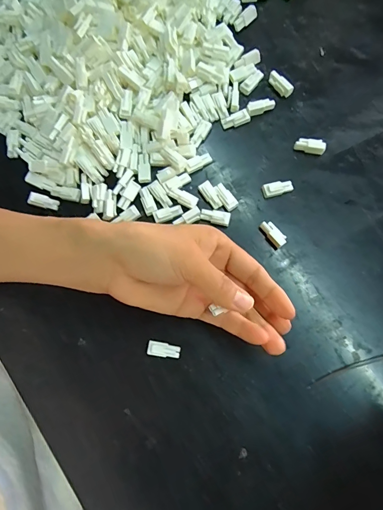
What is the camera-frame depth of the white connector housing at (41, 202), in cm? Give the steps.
Edges: (28, 197), (59, 206)
True size across the view ≈ 2.8 cm
Size in the image = √((59 - 28)² + (206 - 197)²) = 32 px
Focal length ≈ 340 px
Depth = focal length · true size / size in the image = 340 · 2.8 / 32 = 29.7 cm
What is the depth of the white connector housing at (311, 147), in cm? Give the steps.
Edges: (294, 143), (326, 148)
True size across the view ≈ 2.9 cm
Size in the image = √((326 - 294)² + (148 - 143)²) = 32 px
Depth = focal length · true size / size in the image = 340 · 2.9 / 32 = 30.8 cm
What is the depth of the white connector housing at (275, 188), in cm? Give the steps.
Edges: (262, 192), (292, 184)
True size across the view ≈ 2.7 cm
Size in the image = √((292 - 262)² + (192 - 184)²) = 31 px
Depth = focal length · true size / size in the image = 340 · 2.7 / 31 = 29.6 cm
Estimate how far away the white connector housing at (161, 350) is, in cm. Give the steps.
Edges: (147, 347), (180, 352)
True size across the view ≈ 2.7 cm
Size in the image = √((180 - 147)² + (352 - 347)²) = 33 px
Depth = focal length · true size / size in the image = 340 · 2.7 / 33 = 27.8 cm
